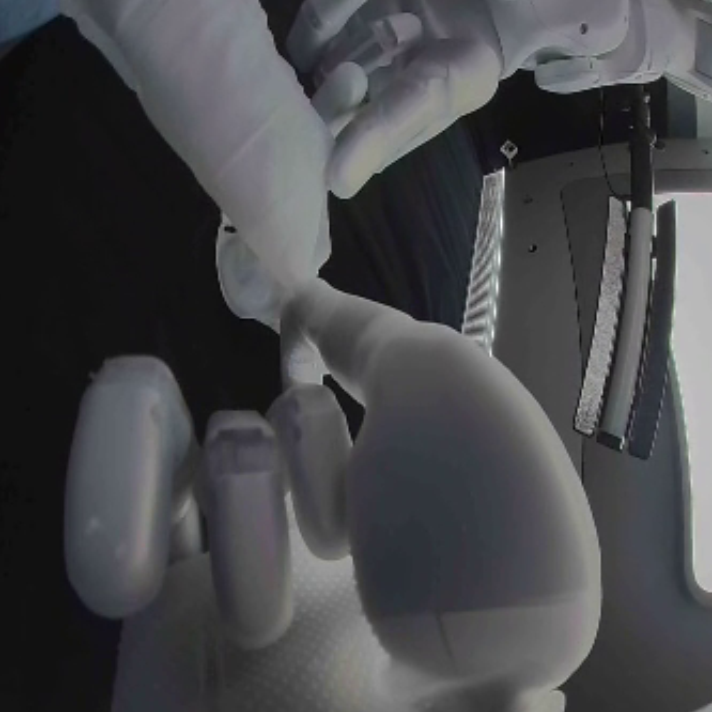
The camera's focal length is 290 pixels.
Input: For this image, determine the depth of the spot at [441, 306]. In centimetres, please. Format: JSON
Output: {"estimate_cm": 157.0}
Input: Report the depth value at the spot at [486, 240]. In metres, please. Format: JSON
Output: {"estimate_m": 2.096}
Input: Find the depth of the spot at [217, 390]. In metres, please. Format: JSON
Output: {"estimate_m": 0.561}
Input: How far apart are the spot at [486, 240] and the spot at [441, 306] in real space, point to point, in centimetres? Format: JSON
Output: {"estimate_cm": 92.4}
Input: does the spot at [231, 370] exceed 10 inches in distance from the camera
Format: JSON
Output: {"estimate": true}
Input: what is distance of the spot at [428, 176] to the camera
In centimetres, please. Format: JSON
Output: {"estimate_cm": 149.5}
